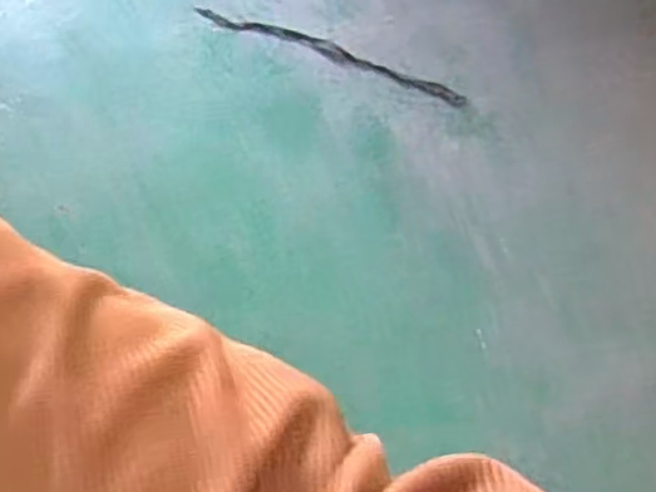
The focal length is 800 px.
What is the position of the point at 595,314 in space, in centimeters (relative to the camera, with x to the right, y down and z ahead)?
(30.5, 7.8, 99.0)

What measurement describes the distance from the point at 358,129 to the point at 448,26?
0.226m

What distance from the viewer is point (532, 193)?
1.055 meters

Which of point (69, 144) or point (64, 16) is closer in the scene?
point (69, 144)

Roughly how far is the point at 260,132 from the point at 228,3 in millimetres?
227

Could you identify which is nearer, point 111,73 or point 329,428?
point 329,428

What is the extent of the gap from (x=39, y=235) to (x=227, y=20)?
1.287 ft

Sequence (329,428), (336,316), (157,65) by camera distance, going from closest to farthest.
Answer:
1. (329,428)
2. (336,316)
3. (157,65)

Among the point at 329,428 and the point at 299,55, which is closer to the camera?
the point at 329,428

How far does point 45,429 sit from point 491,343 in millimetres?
751

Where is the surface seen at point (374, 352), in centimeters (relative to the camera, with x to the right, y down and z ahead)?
(4.9, 11.6, 90.7)

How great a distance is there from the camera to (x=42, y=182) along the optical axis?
94.9 cm

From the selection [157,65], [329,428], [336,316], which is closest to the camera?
[329,428]

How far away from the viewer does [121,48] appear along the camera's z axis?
102.2cm

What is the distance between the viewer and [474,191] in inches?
41.34

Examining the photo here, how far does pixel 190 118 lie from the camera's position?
0.989 metres

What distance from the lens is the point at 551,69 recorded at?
3.594ft

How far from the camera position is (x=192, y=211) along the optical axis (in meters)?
0.949

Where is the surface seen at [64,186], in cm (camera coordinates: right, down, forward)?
(-32.4, -7.3, 94.6)

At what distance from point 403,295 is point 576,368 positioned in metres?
0.205

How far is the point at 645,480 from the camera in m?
0.918

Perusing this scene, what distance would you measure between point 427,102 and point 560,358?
36.5 cm

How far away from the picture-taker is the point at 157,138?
3.172ft
